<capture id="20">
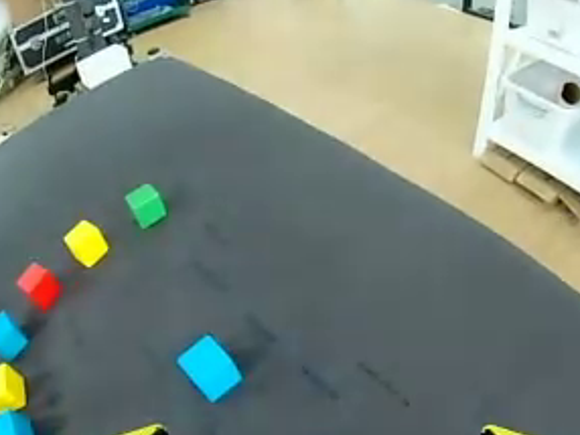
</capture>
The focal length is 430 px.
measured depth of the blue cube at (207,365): 278 millimeters
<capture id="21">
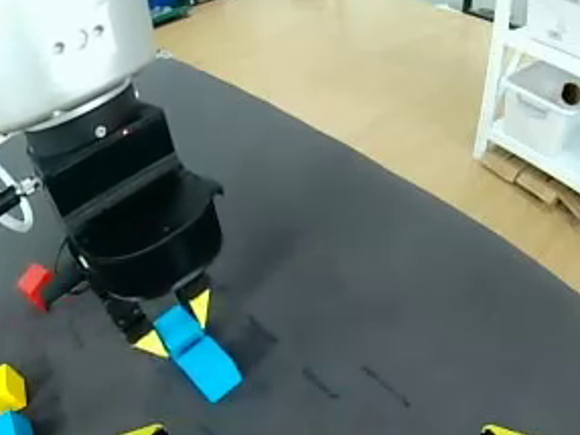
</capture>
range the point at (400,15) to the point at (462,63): 904 millimeters
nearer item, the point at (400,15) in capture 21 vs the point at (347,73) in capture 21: the point at (347,73) in capture 21
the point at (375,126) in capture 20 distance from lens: 1787 millimeters
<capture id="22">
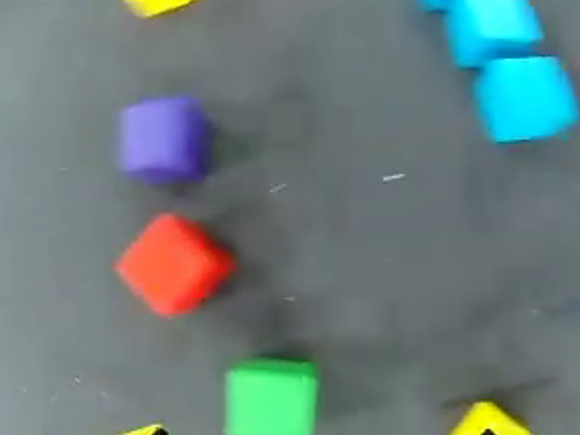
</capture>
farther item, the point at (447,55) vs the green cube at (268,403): the point at (447,55)
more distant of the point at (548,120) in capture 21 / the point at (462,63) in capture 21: the point at (462,63) in capture 21
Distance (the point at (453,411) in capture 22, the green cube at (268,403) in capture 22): 83 millimeters
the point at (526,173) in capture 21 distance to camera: 1412 millimeters
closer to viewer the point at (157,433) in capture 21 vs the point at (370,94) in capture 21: the point at (157,433) in capture 21
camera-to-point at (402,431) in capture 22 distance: 166 millimeters
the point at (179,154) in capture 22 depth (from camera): 173 millimeters
